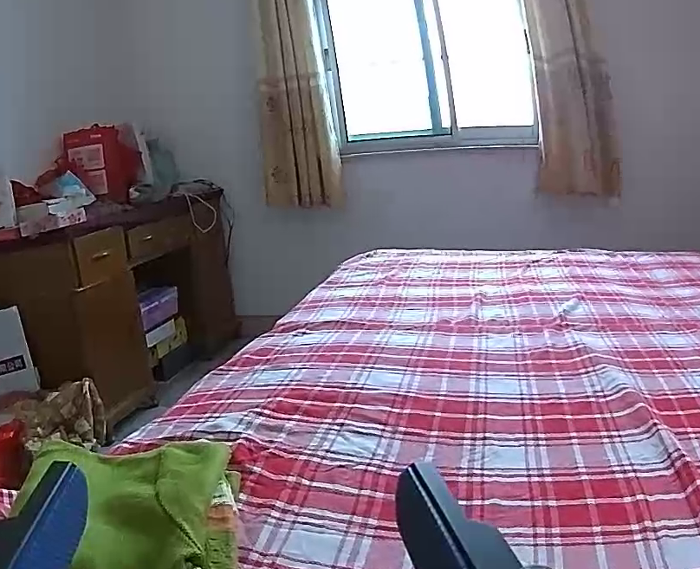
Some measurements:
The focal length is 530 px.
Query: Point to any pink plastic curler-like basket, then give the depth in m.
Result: I'd need a view that shows the pink plastic curler-like basket, and this one doesn't.
Query: depth from camera for the sheet at pixel 580,427
No need to be exact. Use a full sentence.
Result: Measured from the camera, the sheet at pixel 580,427 is 0.6 metres away.
